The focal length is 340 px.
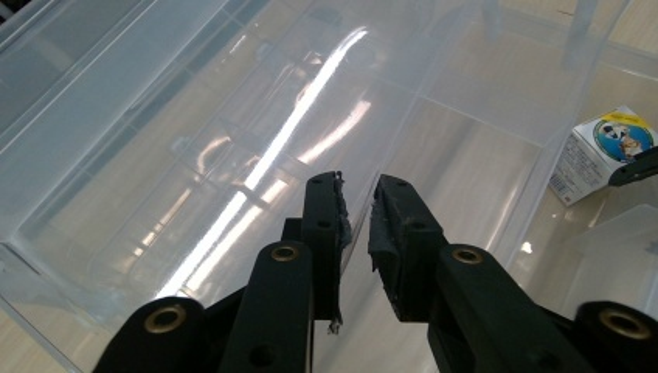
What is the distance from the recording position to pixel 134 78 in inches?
14.81

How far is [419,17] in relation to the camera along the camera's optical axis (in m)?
0.400

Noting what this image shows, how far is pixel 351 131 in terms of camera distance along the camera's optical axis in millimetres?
346

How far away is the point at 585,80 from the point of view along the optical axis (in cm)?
34.3

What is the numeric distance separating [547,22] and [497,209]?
24.2 cm

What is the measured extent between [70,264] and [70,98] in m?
0.175

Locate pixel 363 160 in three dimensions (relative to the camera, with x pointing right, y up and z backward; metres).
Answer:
(0.034, 0.026, -0.332)

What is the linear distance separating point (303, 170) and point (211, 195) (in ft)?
0.303

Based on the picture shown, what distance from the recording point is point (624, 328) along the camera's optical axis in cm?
5.7

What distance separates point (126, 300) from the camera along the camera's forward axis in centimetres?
29.6

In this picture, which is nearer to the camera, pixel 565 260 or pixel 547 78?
pixel 565 260

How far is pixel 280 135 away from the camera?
349 millimetres

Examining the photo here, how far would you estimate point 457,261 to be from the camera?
7.1 cm

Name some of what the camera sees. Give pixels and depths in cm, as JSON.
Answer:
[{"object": "lid", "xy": [233, 140], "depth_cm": 35.1}, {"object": "small white carton", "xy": [602, 153], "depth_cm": 23.5}]

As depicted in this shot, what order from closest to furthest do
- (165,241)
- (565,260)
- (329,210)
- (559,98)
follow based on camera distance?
(329,210) < (565,260) < (165,241) < (559,98)

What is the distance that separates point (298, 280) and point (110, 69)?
0.410m

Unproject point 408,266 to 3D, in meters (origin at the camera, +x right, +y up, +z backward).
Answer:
(0.019, -0.019, -0.079)
